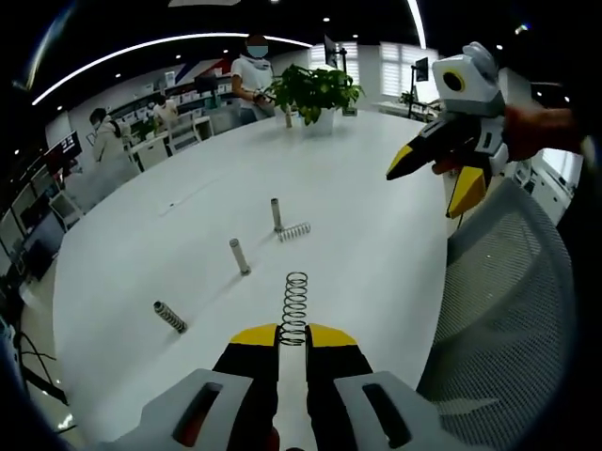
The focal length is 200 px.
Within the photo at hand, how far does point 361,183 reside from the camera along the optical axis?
428 millimetres

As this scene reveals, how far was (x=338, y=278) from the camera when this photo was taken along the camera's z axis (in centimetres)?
24.8

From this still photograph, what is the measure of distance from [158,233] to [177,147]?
2.764 m

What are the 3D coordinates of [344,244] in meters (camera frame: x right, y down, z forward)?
(0.073, 0.015, 0.292)

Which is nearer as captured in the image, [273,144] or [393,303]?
[393,303]

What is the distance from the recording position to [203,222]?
1.197ft

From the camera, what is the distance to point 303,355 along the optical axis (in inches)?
7.02

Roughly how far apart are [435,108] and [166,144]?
13.096 ft

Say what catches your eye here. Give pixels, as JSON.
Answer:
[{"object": "held spring", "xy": [294, 300]}]

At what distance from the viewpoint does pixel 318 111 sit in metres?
0.676

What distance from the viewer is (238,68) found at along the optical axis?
3.477 feet

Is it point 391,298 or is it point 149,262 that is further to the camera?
point 149,262

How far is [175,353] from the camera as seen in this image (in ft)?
0.575

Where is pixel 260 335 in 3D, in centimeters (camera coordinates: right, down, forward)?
(-1.8, 4.9, 8.7)

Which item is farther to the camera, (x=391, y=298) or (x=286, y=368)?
(x=391, y=298)

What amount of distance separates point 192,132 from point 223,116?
0.553m

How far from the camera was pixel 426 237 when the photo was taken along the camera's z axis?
0.941 ft

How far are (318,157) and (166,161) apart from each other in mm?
796
